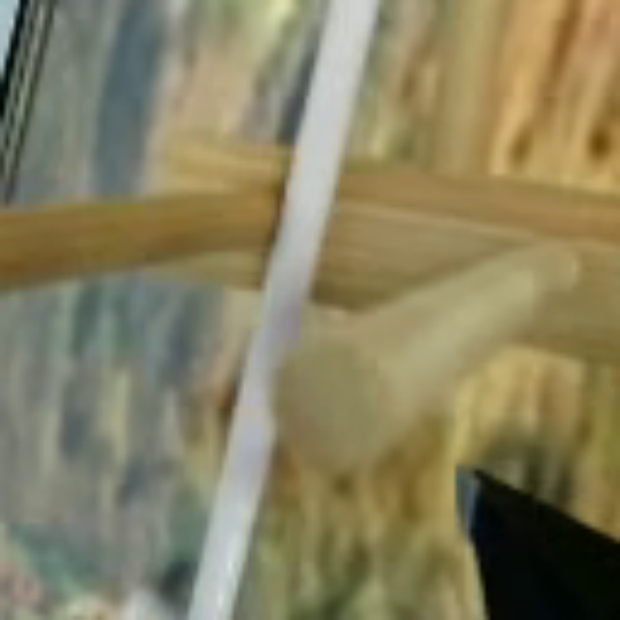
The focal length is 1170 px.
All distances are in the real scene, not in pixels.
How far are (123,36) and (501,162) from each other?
73 millimetres

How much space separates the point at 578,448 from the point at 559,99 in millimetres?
56

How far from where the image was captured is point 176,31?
20.7cm

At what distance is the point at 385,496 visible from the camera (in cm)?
21.1

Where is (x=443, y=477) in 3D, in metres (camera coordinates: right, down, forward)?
(0.023, 0.029, 0.205)

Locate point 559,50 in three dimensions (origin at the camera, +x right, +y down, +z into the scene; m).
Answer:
(0.038, -0.040, 0.184)

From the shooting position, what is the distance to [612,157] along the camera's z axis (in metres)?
0.184

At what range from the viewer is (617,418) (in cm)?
19.3

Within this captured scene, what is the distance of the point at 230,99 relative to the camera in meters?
0.205

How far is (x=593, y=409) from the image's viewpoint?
0.194 meters

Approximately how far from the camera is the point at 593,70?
183mm

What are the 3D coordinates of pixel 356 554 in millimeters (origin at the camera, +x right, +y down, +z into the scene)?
(8, 45, 215)

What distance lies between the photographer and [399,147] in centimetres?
19.7

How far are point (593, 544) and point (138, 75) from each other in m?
0.139

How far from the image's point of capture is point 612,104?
0.600 feet
